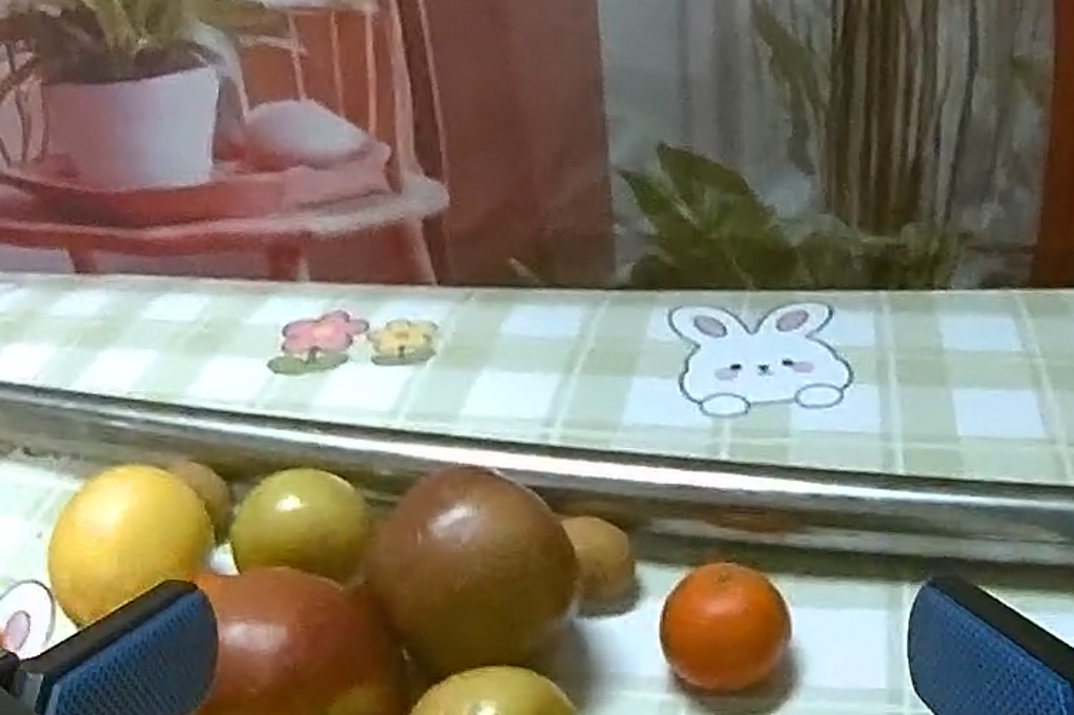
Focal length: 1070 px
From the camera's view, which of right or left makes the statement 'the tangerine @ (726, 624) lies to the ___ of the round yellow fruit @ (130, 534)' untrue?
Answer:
left
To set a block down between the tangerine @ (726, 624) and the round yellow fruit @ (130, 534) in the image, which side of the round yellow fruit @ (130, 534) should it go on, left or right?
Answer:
right
